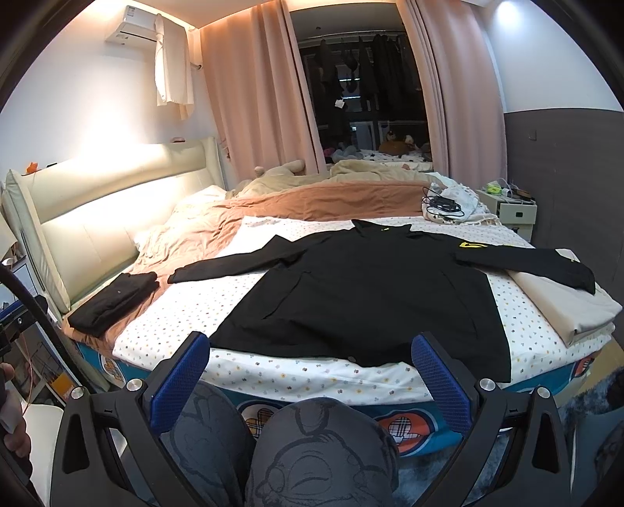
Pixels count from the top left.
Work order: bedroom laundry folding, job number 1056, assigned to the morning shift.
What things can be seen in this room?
There is a bed with a padded headboard, a black long-sleeved top laid out flat, a folded dark cloth, pink curtains, a window, a bedside table and a white wall unit.
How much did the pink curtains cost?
The photo doesn't show a price, so I can't tell what the curtains cost.
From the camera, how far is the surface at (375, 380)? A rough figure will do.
Looking through the camera, the surface at (375, 380) is about 30 centimetres away.
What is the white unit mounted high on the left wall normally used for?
It looks like an air conditioner, which is normally used to cool or heat a room.
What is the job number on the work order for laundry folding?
Job number 1056
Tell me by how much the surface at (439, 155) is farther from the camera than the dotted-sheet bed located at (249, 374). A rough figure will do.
The range offset of the surface at (439, 155) beyond the dotted-sheet bed located at (249, 374) is 115 centimetres.
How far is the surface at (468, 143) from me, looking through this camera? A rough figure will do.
The distance between the lens and the surface at (468, 143) is 143 centimetres.
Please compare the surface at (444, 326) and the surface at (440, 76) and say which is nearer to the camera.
Looking at the surface at (444, 326) and the surface at (440, 76), the camera sits closer to the surface at (444, 326).
